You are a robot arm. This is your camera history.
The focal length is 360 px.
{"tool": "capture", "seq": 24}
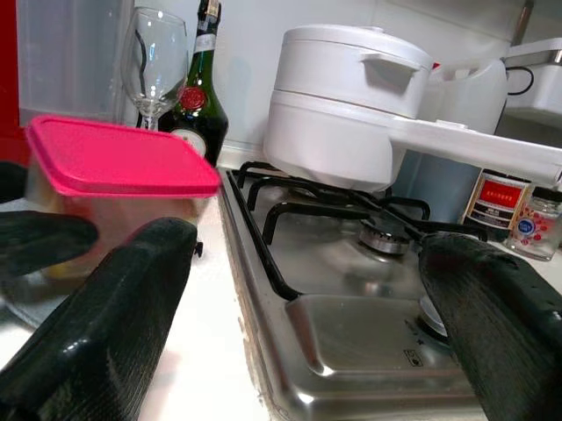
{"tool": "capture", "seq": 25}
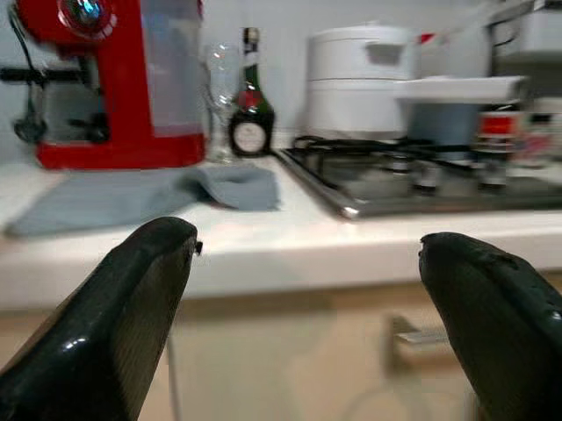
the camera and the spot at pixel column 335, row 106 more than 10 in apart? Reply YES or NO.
YES
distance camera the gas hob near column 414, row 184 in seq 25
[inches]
13.8
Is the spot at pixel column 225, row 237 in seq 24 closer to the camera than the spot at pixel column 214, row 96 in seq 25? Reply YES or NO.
YES
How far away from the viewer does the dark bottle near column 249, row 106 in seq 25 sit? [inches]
26.1
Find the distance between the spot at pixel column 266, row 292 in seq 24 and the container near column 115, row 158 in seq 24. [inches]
4.5
